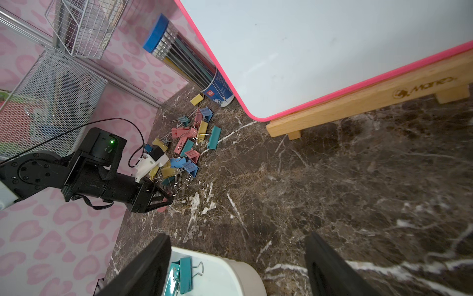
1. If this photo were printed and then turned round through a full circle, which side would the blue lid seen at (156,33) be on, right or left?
Left.
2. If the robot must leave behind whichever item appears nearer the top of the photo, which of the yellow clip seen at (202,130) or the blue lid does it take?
The yellow clip.
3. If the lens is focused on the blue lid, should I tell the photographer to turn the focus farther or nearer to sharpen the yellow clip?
Farther.
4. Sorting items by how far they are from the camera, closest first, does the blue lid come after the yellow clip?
No.
